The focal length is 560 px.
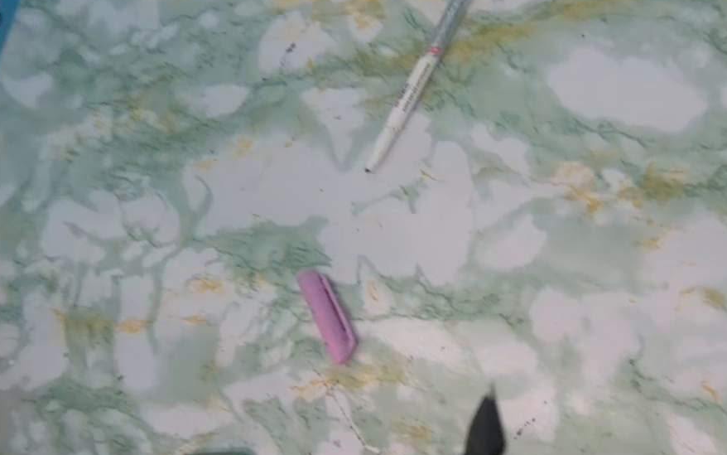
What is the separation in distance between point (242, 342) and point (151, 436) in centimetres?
9.0

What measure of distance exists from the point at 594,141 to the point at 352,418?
0.199 meters

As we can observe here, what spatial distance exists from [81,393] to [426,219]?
285mm

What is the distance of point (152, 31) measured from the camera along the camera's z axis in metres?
0.491

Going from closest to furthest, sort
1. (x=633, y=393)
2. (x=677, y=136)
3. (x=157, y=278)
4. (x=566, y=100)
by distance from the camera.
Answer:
(x=633, y=393) < (x=677, y=136) < (x=566, y=100) < (x=157, y=278)

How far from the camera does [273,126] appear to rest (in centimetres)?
40.3

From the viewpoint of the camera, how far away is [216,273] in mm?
395

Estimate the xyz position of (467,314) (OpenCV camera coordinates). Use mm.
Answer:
(60, 45, 298)

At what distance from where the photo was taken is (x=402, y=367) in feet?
1.013

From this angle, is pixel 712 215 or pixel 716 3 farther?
pixel 716 3

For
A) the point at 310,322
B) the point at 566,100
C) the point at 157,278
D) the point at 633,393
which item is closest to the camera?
the point at 633,393

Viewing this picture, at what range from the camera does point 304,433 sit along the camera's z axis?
330 mm

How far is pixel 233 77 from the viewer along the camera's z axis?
0.434 meters

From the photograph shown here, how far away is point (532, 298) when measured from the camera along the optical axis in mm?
281

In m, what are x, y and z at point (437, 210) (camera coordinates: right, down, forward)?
(0.047, -0.009, 0.324)

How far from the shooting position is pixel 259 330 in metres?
0.366

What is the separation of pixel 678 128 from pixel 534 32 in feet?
0.327

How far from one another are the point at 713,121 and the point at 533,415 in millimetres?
166

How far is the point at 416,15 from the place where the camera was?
0.368m

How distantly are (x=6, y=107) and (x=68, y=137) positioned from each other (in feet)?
0.304

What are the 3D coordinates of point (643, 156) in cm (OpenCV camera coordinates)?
(14.6, -3.5, 27.2)

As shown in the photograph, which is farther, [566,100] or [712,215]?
[566,100]

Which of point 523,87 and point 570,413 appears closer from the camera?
point 570,413
